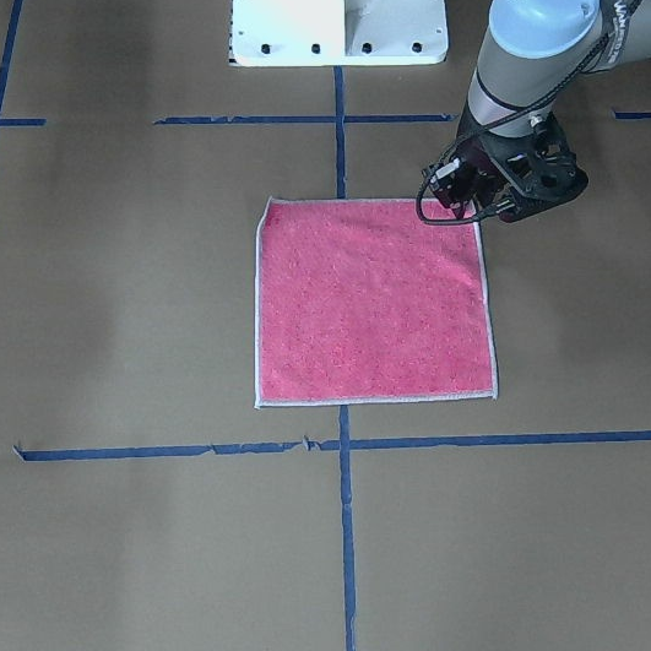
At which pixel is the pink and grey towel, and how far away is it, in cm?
(357, 300), 89.4 cm
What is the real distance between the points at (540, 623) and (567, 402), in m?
0.219
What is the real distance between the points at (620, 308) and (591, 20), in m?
0.356
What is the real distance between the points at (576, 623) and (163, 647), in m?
0.373
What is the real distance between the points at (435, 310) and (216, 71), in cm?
41.0
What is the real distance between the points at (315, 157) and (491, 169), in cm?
25.4
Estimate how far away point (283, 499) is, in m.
0.811
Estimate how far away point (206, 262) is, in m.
0.916
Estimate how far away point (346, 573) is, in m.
0.784
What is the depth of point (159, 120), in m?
0.980
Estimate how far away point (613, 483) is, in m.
0.832
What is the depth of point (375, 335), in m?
0.880
